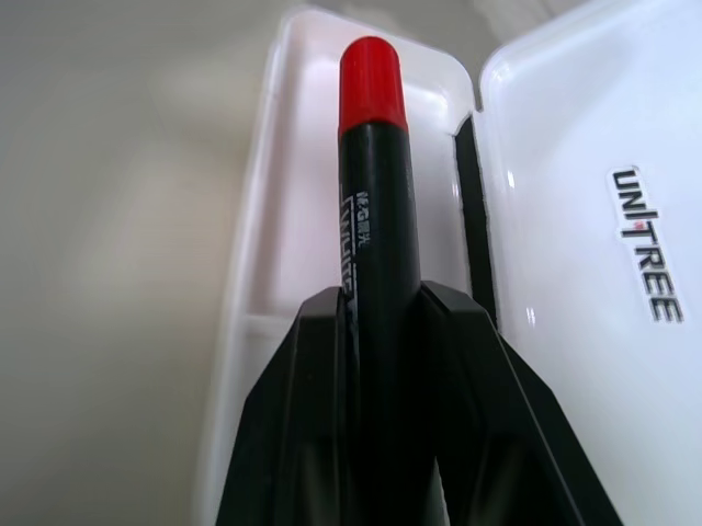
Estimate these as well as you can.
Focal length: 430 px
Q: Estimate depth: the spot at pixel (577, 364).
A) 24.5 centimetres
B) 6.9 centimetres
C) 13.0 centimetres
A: C
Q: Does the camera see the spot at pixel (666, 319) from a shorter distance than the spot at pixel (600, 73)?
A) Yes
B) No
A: A
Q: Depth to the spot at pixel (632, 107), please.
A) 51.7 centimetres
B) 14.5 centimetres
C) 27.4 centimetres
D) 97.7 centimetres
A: B
